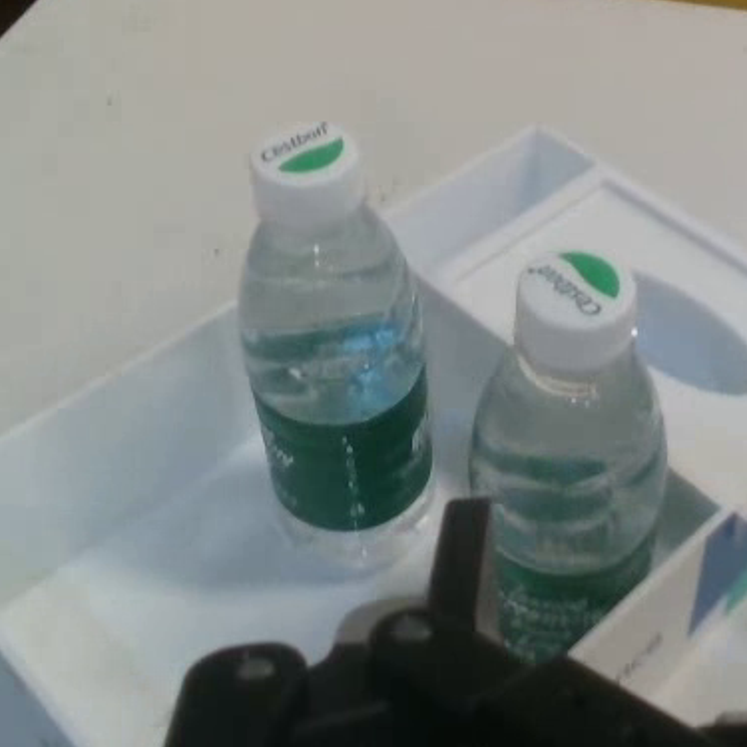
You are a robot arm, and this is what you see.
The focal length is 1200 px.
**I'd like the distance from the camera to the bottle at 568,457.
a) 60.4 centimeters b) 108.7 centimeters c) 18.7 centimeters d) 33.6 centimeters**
d

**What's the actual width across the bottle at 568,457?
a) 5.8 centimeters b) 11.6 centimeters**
a

